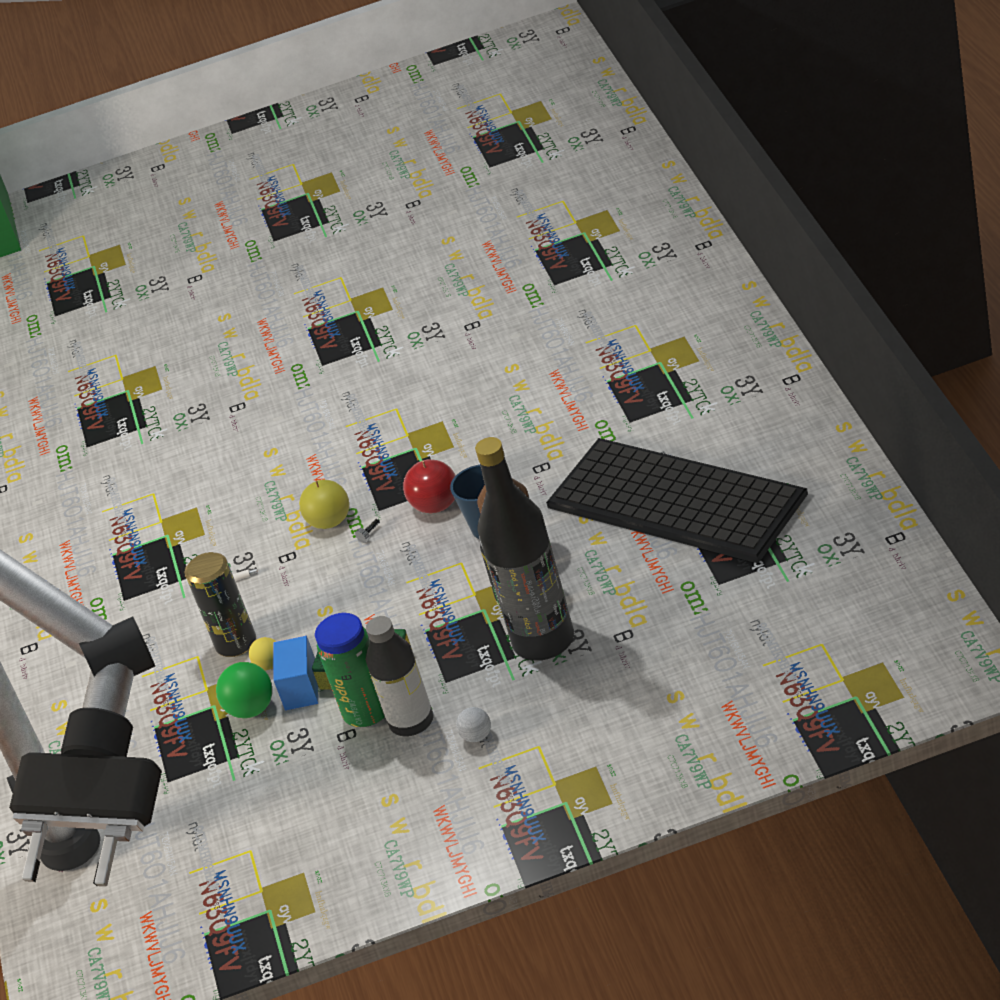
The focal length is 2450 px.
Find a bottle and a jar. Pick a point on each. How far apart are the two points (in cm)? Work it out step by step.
Bottle: at (521, 562), depth ≈ 277.3 cm
Jar: at (349, 668), depth ≈ 278.3 cm
Gap in the image plane ≈ 23.0 cm
Depth gap = 278.3 - 277.3 = 1.0 cm
Distance = sqrt(gap in the image plane^2 + depth gap^2) = sqrt(23.0^2 + 1.0^2) = 23.0 cm
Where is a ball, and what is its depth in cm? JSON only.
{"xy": [473, 724], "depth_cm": 277.0}
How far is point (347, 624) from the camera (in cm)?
278.5
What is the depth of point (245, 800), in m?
2.805
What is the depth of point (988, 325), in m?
4.363
